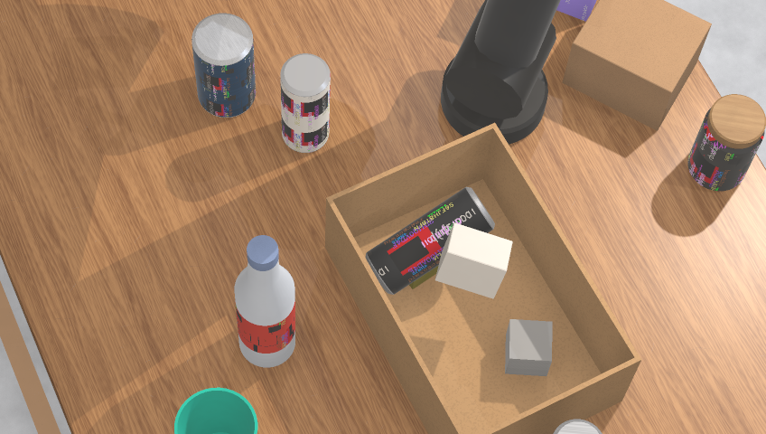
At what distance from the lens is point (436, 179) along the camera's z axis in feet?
6.197

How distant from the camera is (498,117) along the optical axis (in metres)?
1.923

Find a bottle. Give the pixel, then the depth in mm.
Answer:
[265, 306], 1711 mm

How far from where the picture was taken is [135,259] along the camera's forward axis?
6.216 ft

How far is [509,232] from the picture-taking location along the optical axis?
1923 millimetres

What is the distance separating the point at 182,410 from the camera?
5.655 ft

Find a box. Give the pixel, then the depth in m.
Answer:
(473, 260), 1.754 m

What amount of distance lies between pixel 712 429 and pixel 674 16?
0.462 metres

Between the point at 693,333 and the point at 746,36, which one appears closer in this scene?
the point at 693,333

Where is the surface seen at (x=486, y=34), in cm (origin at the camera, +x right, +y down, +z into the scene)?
(10.8, -19.1, 183.3)

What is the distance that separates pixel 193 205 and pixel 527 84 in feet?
1.278

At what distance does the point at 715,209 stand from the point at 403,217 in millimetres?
350

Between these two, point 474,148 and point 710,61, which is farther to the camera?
point 710,61

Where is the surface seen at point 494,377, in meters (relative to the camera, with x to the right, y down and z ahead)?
(0.118, 0.170, 1.848)

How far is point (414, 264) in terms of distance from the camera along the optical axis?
181.6 centimetres

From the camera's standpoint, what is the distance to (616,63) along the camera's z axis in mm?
1925

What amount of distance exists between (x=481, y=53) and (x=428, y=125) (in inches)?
5.75

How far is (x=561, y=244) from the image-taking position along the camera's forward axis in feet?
5.906
